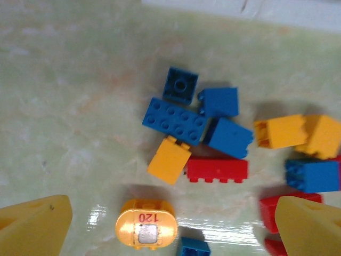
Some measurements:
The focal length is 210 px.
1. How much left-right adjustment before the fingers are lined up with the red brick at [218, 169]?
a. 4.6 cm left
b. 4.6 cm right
b. 4.6 cm right
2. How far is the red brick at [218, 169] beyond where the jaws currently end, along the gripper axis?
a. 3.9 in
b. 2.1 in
a. 3.9 in
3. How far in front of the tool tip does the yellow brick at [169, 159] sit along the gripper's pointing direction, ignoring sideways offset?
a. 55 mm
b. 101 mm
b. 101 mm
